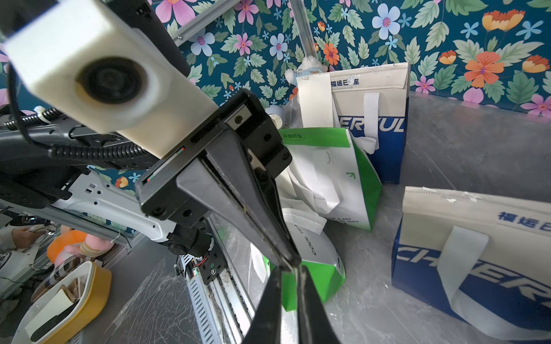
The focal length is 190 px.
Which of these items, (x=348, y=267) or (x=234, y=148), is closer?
(x=234, y=148)

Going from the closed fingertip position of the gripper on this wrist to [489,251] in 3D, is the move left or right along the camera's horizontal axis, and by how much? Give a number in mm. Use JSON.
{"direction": "right", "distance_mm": 194}

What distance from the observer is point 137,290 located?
592 mm

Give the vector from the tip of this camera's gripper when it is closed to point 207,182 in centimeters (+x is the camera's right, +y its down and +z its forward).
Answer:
(-4.3, -4.3, 1.1)

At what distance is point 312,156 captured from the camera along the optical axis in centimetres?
30.2

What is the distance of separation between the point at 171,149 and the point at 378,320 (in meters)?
0.42

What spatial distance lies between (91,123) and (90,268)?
0.82 metres

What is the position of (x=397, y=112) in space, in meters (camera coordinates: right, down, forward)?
(0.195, -0.088, 0.334)

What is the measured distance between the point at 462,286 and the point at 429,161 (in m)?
0.31

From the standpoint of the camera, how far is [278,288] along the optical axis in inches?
3.09

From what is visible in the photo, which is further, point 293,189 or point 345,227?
point 345,227

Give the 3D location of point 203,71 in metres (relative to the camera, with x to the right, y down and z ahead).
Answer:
(-0.280, -0.312, 0.668)

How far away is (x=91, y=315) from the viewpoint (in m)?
0.56

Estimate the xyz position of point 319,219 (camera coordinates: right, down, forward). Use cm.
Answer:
(5.4, 7.4, 29.5)

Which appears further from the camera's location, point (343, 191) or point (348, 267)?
point (348, 267)

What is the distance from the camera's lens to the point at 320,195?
0.34m

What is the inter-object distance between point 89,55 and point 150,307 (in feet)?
2.28

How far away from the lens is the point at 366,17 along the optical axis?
577 millimetres

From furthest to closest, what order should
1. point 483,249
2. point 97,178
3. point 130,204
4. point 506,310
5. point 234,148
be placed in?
point 130,204 > point 97,178 > point 506,310 > point 483,249 > point 234,148

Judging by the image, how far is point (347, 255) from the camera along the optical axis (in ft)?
1.37

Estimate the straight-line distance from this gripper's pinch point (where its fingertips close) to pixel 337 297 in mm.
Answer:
363

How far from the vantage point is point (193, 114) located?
0.12m

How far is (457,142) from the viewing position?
467 millimetres

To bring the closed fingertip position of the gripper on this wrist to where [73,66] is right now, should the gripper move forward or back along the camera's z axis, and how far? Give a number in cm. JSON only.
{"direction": "back", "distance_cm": 3.4}

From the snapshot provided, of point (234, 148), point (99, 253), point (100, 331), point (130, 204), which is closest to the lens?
point (234, 148)

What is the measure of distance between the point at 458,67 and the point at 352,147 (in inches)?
18.33

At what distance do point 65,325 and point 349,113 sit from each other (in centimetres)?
89.5
